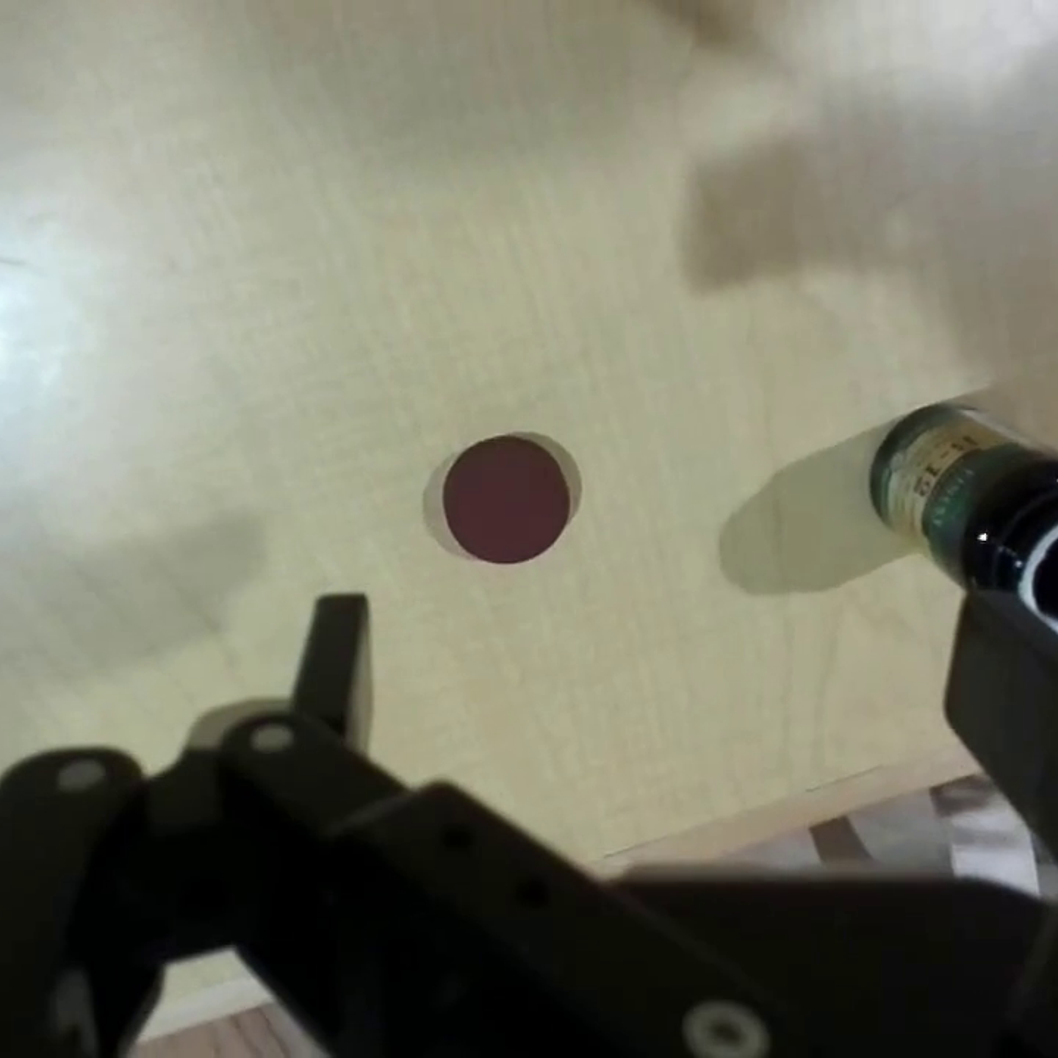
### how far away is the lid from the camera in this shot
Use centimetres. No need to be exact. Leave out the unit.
35

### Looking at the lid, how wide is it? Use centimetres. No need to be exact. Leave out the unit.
4

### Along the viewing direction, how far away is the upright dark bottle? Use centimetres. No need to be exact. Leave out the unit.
30

